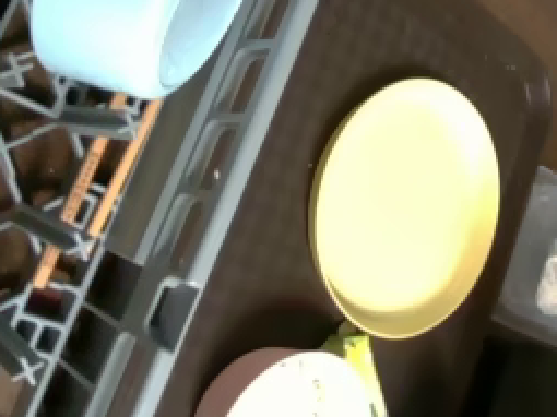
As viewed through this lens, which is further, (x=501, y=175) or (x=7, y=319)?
(x=501, y=175)

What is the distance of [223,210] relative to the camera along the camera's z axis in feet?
1.06

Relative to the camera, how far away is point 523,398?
22.37 inches

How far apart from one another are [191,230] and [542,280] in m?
0.36

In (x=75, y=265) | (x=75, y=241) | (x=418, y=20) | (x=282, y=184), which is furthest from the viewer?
(x=418, y=20)

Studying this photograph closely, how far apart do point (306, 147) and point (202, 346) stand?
14.1cm

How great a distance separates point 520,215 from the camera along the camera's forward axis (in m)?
0.60

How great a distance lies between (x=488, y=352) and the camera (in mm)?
582

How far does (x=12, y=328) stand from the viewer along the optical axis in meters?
0.36

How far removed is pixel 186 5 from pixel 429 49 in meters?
0.28

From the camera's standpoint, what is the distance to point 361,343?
0.50m

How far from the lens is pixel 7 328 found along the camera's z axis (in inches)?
13.44

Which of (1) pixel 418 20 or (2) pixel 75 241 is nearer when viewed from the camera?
(2) pixel 75 241

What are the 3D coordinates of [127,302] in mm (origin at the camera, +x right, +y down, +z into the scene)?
(-74, 45, 352)

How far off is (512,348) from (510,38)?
0.805ft

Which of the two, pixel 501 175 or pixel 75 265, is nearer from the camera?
pixel 75 265

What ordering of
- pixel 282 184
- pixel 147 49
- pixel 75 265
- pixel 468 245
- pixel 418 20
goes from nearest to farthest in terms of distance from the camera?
pixel 147 49 < pixel 75 265 < pixel 282 184 < pixel 418 20 < pixel 468 245

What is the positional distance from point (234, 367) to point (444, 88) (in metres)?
0.24

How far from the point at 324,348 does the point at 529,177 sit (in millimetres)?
241

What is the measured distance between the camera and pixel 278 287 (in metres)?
0.47

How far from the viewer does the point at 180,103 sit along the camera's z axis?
37.4cm

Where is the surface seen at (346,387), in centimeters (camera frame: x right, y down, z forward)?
(4.4, 11.5, 47.0)

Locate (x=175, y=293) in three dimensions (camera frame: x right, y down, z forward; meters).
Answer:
(-0.046, 0.038, 0.325)
